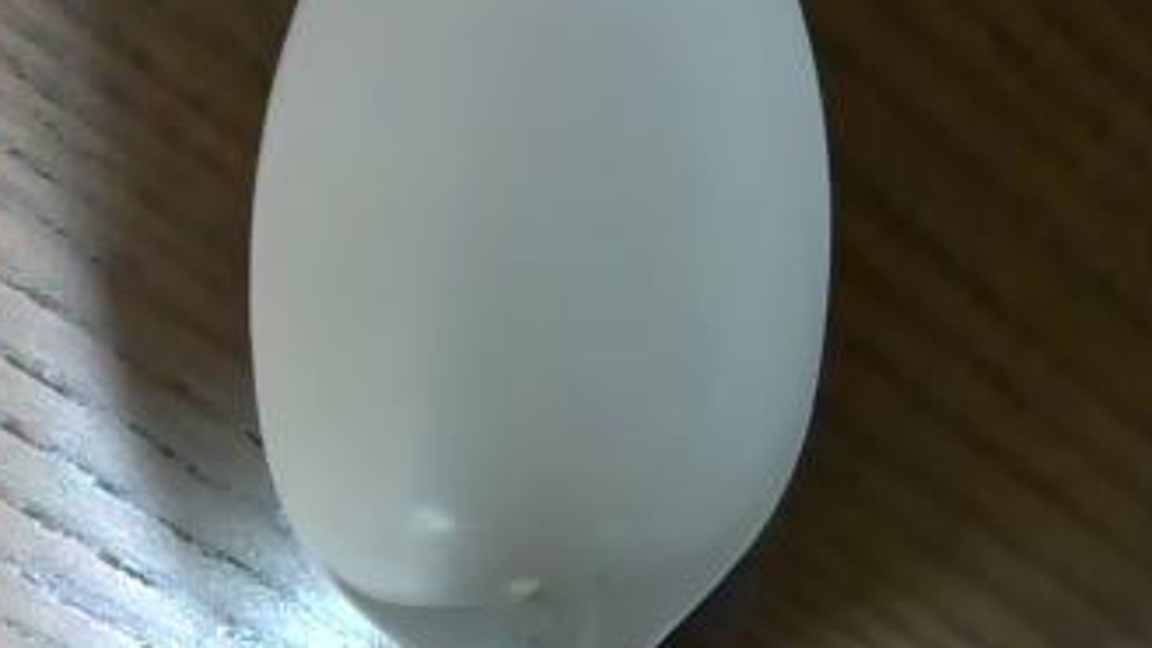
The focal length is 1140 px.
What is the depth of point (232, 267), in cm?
7.7
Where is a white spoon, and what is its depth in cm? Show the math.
Position in the image: (547, 187)
Opposite edges: (257, 362), (817, 362)
Apparent span = 817 - 257 = 560 px
Real span ~ 3.8 cm
Distance = focal length * real span / apparent span = 1140 * 3.8 / 560 = 7.7 cm
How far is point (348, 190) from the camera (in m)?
0.072
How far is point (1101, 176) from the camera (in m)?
0.073
